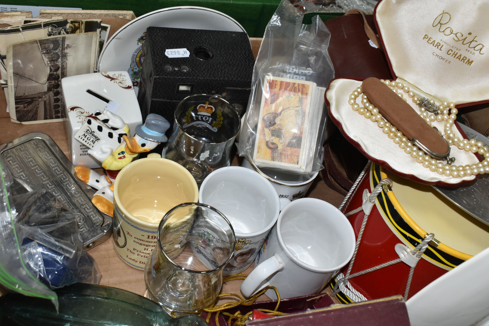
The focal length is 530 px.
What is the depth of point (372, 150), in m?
0.490
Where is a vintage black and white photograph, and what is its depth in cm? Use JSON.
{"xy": [46, 73], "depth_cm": 58.3}
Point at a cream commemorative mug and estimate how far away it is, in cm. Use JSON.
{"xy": [146, 204], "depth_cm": 54.6}
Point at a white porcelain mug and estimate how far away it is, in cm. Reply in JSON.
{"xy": [302, 250], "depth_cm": 56.7}
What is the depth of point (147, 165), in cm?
51.4
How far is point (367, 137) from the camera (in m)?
0.502
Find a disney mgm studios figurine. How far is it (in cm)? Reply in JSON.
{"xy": [115, 150], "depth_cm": 55.4}
